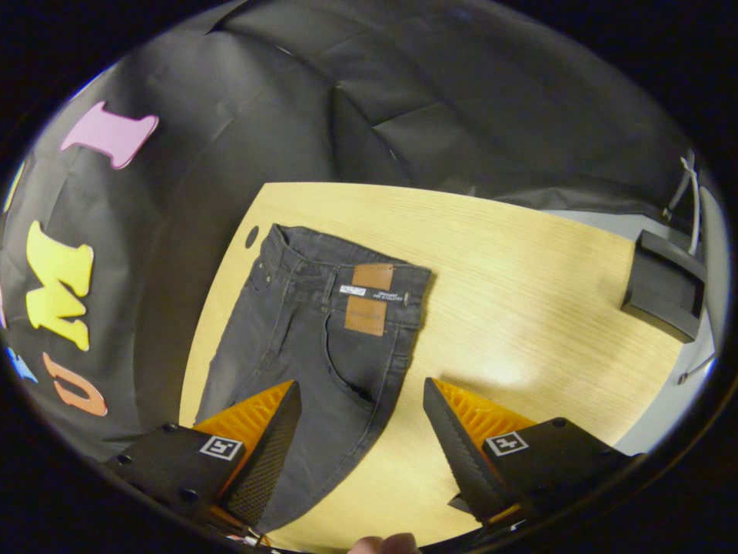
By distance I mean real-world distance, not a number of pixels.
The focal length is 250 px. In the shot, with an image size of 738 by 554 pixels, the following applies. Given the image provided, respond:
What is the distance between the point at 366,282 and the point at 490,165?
0.788 m

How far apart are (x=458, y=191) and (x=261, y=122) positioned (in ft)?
2.440

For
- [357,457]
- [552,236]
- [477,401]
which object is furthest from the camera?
[357,457]

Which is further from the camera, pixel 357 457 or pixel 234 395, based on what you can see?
pixel 234 395

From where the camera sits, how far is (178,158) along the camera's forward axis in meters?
0.385

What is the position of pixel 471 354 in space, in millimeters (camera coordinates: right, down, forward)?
(78, 66, 167)

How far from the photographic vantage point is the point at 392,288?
22.0 cm

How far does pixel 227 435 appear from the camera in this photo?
67 millimetres

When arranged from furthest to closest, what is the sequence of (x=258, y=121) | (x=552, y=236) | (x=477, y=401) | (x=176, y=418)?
(x=176, y=418)
(x=258, y=121)
(x=552, y=236)
(x=477, y=401)

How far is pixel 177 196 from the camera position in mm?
425

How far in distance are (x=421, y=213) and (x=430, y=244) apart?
4.2 centimetres

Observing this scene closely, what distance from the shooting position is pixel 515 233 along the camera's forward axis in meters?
0.174

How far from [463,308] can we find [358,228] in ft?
0.525

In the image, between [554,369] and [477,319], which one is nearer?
[554,369]

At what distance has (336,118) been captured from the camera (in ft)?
1.891

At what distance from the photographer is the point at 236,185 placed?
527 millimetres

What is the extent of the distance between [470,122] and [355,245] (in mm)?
672

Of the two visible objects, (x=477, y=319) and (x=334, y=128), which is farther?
(x=334, y=128)

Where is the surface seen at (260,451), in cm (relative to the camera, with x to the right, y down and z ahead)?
(-3.9, 7.3, 6.3)

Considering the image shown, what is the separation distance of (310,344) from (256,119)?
627mm

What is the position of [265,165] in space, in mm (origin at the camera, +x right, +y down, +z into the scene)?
(-270, -337, 550)

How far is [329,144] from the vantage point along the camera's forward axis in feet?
1.970

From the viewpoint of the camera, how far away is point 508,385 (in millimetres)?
141
